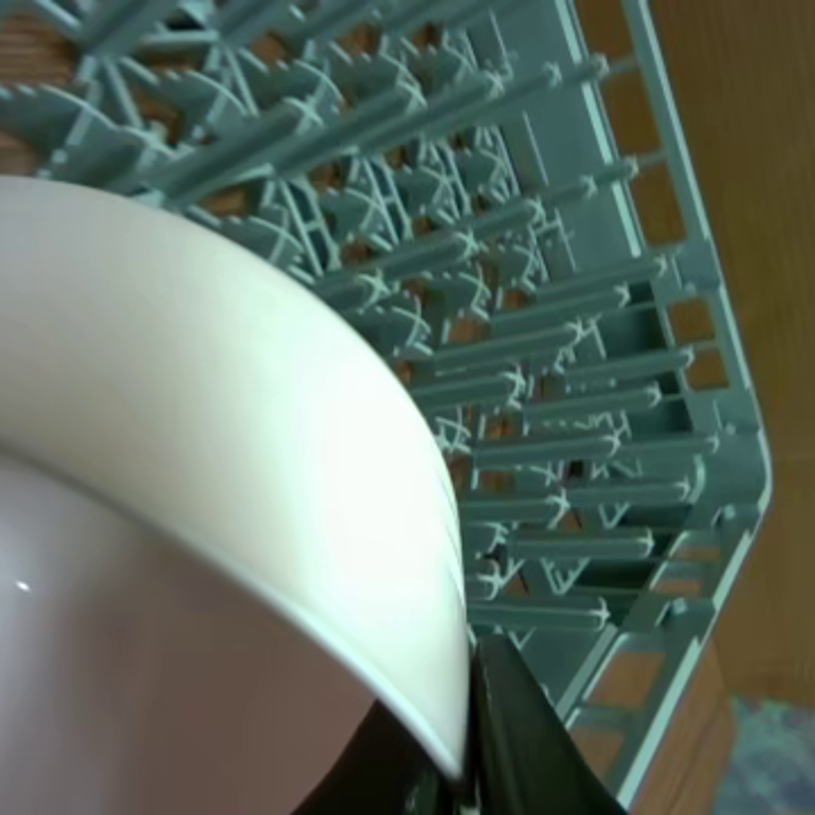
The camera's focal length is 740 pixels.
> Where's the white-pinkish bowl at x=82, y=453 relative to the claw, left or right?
left
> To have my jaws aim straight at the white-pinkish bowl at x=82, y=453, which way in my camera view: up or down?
up
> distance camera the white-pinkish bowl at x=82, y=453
0.058 metres
